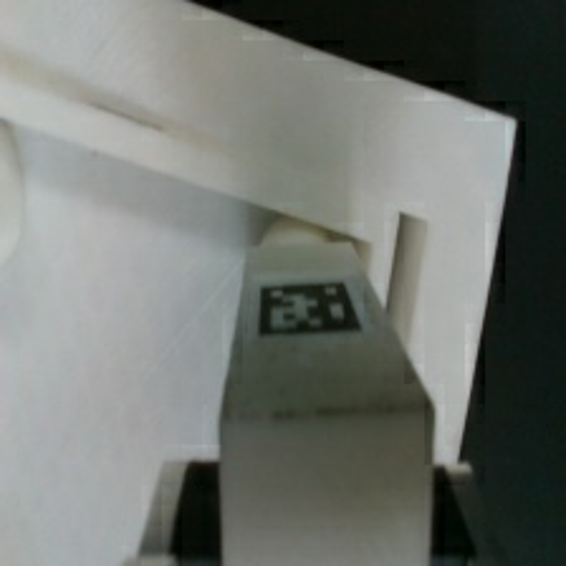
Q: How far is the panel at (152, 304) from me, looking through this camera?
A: ~14.7 centimetres
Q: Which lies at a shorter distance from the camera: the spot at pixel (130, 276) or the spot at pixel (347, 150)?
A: the spot at pixel (347, 150)
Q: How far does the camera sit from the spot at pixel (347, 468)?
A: ~6.1 centimetres
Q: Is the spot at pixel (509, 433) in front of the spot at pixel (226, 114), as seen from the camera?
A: no
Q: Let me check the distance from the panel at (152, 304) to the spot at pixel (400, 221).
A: ~8.9 centimetres
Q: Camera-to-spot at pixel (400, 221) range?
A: ~12.2 centimetres
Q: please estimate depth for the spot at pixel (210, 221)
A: ~14.3 centimetres
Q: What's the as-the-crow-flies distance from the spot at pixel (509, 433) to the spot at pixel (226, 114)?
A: ~12.5 centimetres
